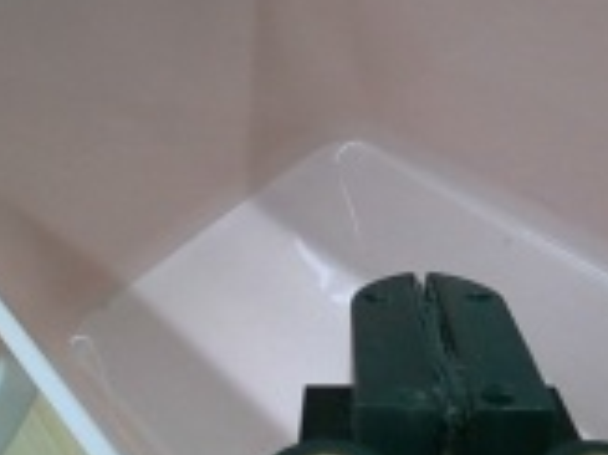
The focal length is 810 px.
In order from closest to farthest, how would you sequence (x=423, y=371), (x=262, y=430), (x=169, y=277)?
(x=423, y=371) → (x=262, y=430) → (x=169, y=277)

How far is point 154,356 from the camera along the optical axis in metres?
0.27

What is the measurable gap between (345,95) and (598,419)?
152 millimetres

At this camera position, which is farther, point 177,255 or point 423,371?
point 177,255

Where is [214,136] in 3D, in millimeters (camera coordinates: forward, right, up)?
(292, -31, 32)

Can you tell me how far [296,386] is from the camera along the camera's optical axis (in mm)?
249

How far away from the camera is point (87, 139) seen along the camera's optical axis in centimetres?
26.1

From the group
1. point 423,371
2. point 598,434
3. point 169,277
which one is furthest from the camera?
point 169,277

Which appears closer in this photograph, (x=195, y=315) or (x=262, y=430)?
(x=262, y=430)

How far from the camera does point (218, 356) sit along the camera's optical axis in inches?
10.41

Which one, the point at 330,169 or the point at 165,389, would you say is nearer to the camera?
the point at 165,389

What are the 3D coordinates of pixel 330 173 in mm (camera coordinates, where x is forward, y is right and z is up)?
(314, 10, 20)

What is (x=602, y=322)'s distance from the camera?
0.24 metres

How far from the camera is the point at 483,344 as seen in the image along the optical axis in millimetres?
88

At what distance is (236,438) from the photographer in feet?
0.79

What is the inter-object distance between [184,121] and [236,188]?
0.04 metres

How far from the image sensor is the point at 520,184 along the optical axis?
26.6 centimetres

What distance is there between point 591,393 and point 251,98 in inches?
6.04

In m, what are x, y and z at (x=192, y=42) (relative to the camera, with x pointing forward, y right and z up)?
(0.269, -0.036, 0.059)

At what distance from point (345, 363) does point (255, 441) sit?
37 mm

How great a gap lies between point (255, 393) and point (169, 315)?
49mm

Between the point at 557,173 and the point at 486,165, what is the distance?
3.1cm

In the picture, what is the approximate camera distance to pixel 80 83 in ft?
0.82
